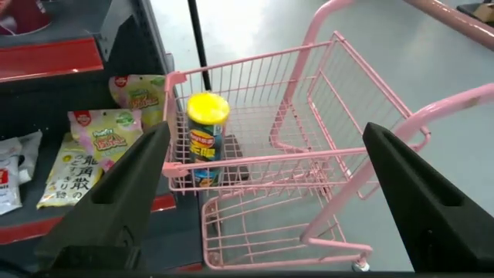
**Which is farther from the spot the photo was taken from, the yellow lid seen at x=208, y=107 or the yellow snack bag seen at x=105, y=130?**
The yellow snack bag

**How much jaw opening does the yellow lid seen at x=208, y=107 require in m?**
0.066 meters

